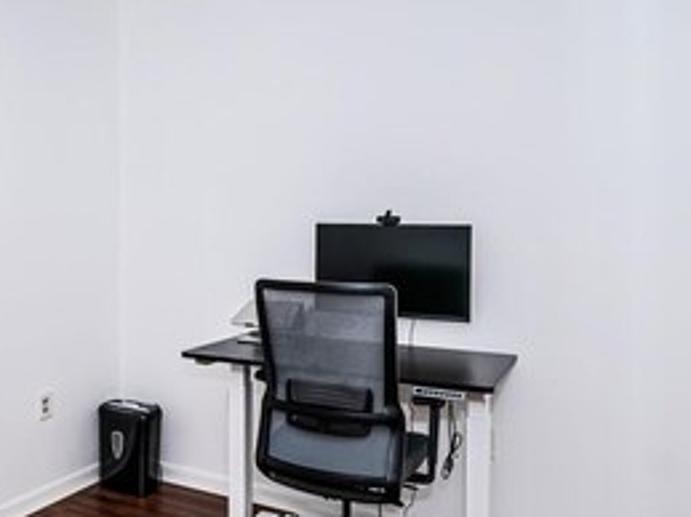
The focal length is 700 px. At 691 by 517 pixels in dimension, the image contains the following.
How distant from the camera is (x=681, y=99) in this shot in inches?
113

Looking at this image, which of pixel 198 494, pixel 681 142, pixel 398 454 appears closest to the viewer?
pixel 398 454

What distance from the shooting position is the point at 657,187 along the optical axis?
114 inches

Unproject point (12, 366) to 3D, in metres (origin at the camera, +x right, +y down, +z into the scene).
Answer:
(-1.58, 0.51, 3.10)

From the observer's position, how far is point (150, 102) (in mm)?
3743

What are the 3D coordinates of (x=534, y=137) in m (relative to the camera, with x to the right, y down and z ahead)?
(0.74, -0.49, 3.04)

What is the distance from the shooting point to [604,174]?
296 centimetres

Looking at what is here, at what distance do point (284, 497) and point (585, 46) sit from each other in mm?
2399

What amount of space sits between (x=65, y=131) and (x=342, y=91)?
1406 millimetres

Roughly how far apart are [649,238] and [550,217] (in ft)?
1.18

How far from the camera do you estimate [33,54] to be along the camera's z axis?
3.20 metres

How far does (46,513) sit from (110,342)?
3.18 ft

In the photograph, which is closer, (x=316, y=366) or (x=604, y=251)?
(x=316, y=366)

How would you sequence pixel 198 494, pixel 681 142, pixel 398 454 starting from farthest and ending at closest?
pixel 198 494 → pixel 681 142 → pixel 398 454

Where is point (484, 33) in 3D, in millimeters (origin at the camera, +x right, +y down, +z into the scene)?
(548, -942, 3108)

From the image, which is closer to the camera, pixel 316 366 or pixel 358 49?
pixel 316 366

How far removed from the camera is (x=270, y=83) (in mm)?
3475

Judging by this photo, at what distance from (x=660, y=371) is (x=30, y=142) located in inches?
113

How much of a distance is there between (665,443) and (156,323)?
7.97 feet

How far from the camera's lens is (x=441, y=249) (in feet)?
9.81

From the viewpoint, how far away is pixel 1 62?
302 centimetres

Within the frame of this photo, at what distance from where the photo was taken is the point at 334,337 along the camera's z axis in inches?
95.0

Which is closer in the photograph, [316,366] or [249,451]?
[316,366]
